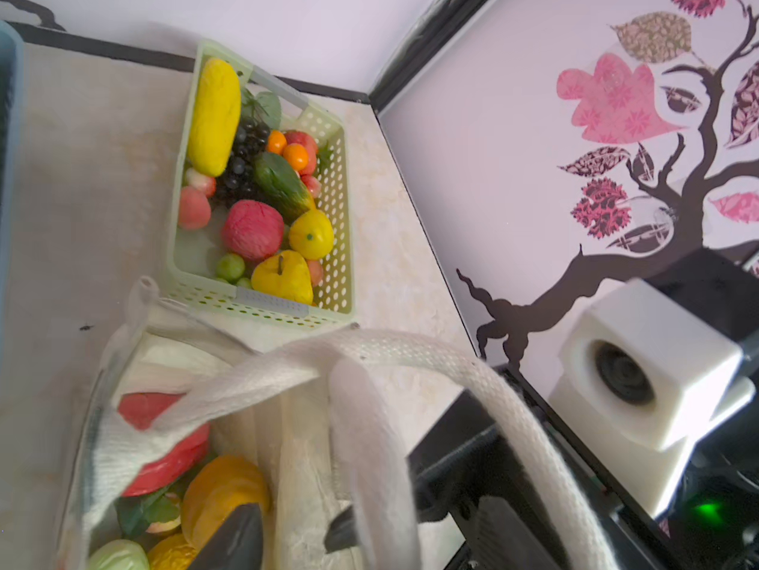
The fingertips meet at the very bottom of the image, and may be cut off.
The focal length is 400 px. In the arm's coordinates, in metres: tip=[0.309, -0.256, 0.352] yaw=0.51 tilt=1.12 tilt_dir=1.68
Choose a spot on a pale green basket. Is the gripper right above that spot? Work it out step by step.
Pale green basket: at (341, 234)
Where the gripper would land: (117, 537)
Error right in the image ≈ 0.175 m
Error up in the image ≈ 0.317 m
Image right, in the arm's axes = (cos(yaw), sin(yaw)) = (cos(0.51), sin(0.51)) = (0.873, 0.488)
Image up, in the arm's axes = (-sin(yaw), cos(yaw)) = (-0.488, 0.873)
Move = error right · image right + error up · image up = 0.175 · (0.873, 0.488) + 0.317 · (-0.488, 0.873) = (-0.002, 0.362) m
Target = tip + move = (0.309, -0.256) + (-0.002, 0.362) = (0.307, 0.106) m
Length of the move = √((-0.002)² + 0.362²) = 0.362 m
Lined up (within 0.02 m)? 0.362 ≥ 0.02, so no
